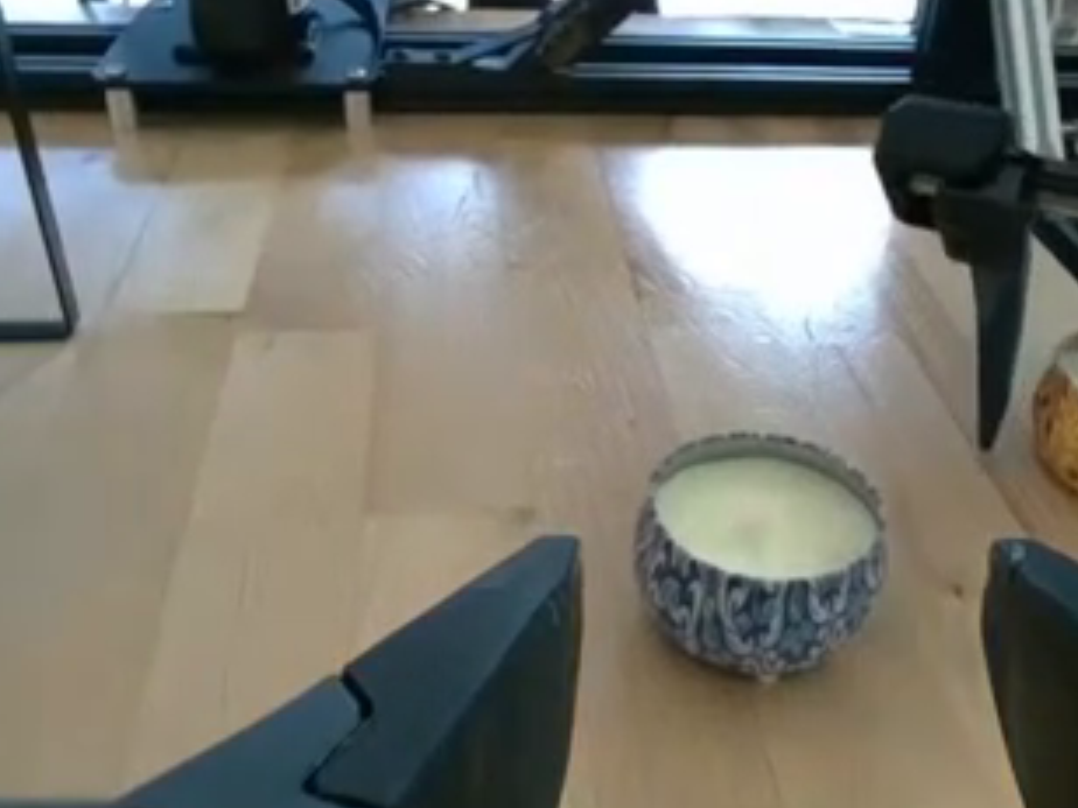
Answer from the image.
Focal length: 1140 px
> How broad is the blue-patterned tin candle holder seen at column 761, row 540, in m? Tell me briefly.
Probably around 0.059 meters.
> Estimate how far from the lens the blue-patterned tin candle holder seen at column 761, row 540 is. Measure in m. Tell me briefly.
Estimated at 0.276 meters.
